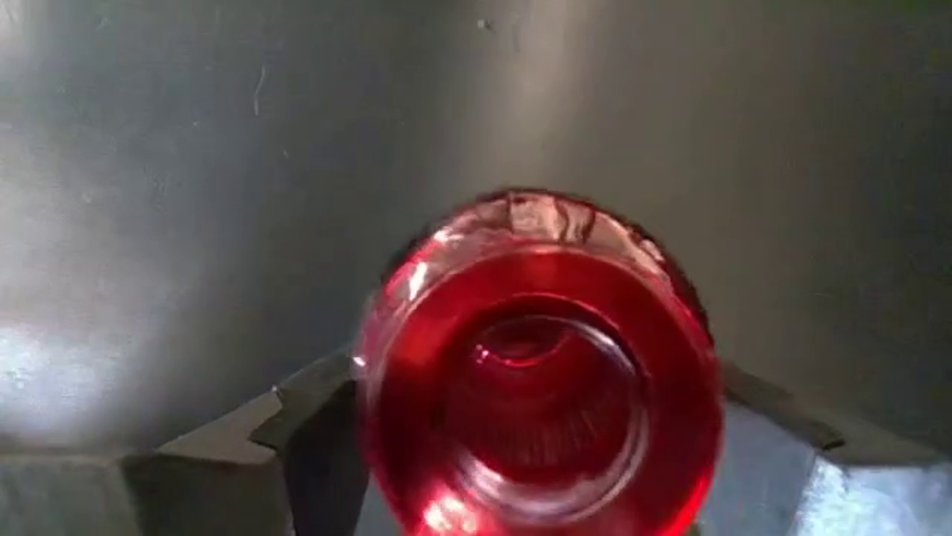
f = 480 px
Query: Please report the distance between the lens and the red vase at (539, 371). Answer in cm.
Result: Estimated at 8 centimetres.
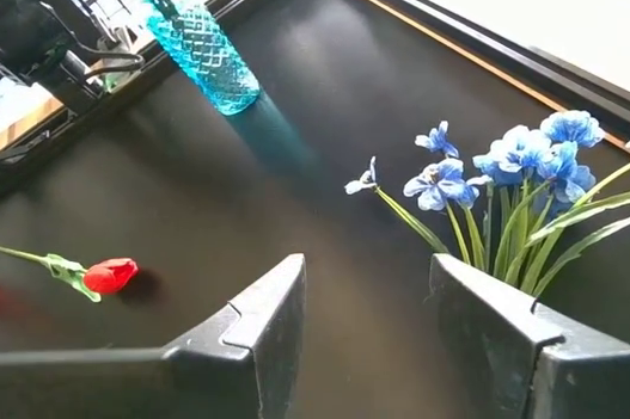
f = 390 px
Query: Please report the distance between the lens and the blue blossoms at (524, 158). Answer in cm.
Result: Estimated at 22 centimetres.
